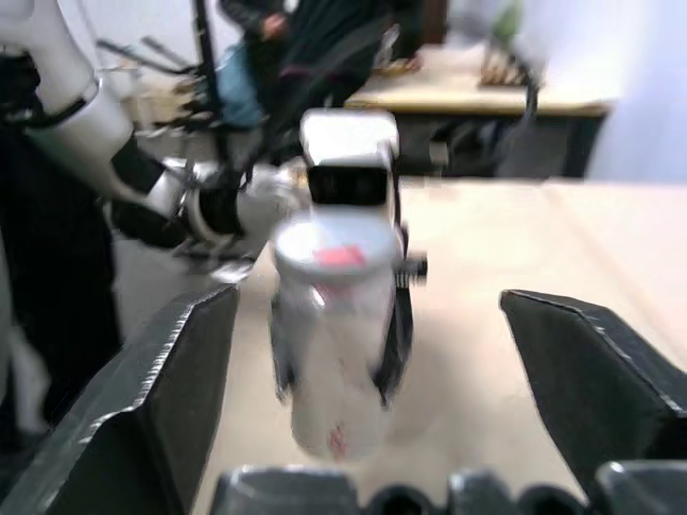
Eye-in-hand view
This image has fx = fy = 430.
From where this photo was taken, how far away is point <557, 405>, in cm? Return JSON. Answer: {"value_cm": 8.0}
Depth estimate for point <573, 458>, please. Give it in cm. Return JSON. Answer: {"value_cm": 7.6}
What's the camera depth reading for point <603, 446>, in cm? Return JSON. Answer: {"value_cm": 6.8}
Estimate the distance that separates point <603, 446> and point <203, 230>. Give it in cm. Return JSON. Answer: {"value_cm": 36.9}
how far is point <234, 239> from point <64, 102> in real life
Give it in cm. Return JSON. Answer: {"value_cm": 16.8}
Could you estimate how far point <64, 102> is from the camera, in cm? Return JSON. Answer: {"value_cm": 29.3}
